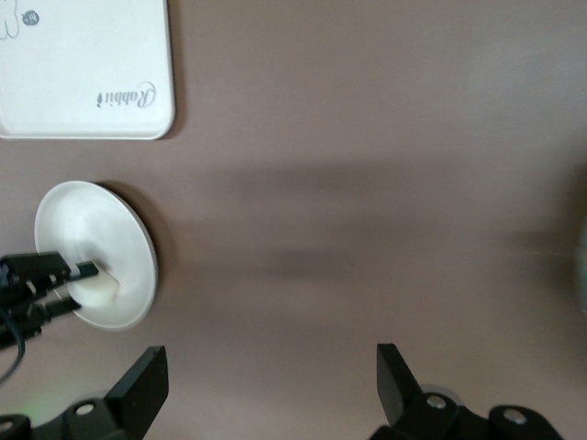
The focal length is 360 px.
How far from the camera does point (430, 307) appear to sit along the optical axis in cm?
34.0

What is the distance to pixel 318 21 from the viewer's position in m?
0.311

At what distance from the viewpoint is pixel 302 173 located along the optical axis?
0.351 metres

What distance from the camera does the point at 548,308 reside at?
0.998 ft

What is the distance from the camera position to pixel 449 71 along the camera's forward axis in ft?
0.941

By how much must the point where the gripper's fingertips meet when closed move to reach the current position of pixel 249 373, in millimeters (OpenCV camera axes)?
(-46, 129, 274)

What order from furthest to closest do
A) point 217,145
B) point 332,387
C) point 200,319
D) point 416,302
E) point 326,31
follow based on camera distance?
point 200,319, point 332,387, point 217,145, point 416,302, point 326,31

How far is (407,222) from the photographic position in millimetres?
328

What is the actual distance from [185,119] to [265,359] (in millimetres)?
291

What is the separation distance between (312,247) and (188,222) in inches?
5.96

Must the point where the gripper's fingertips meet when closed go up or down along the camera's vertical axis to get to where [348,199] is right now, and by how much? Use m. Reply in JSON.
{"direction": "up", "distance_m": 0.081}

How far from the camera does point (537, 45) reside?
0.263 m

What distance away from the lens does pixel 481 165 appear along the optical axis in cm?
29.5

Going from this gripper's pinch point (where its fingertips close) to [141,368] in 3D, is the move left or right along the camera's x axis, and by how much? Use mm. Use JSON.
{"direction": "left", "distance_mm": 45}

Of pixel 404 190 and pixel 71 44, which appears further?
pixel 71 44

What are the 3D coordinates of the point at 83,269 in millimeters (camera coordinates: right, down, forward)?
(-268, 61, 444)

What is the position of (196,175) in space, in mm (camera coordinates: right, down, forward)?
(-110, -51, 393)

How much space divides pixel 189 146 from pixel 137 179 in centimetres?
8.8

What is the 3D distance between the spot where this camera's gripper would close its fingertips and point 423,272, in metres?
0.215

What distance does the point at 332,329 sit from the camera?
383mm

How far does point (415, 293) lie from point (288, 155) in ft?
0.599

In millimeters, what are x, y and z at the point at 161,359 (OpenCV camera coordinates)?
(-55, 57, 145)

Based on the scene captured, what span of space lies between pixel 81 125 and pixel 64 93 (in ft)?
0.141

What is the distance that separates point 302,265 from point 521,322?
209mm

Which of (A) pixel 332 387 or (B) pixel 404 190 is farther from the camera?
(A) pixel 332 387

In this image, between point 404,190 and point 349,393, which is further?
point 349,393

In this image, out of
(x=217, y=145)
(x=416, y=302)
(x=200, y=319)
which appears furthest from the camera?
(x=200, y=319)
